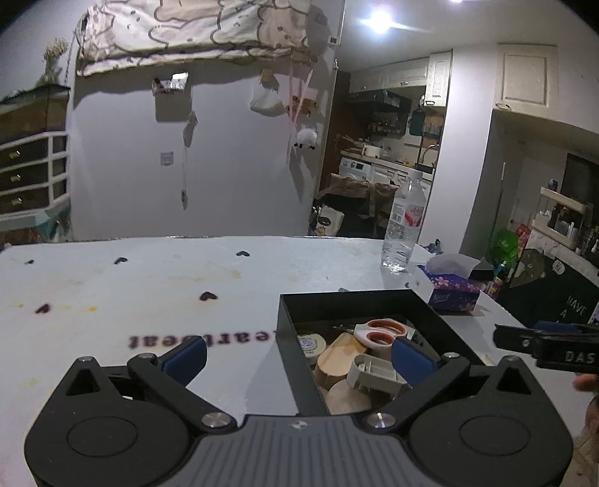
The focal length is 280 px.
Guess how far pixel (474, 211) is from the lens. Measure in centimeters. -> Close to 150.2 centimeters.
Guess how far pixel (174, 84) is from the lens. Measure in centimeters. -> Close to 80.6 centimeters.
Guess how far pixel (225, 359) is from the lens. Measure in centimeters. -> Close to 31.2 centimeters.
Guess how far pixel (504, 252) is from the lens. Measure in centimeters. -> Close to 150.6 centimeters.
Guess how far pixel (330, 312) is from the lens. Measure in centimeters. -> Close to 36.0 centimeters.
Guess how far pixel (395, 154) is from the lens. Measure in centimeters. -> Close to 282.1 centimeters.
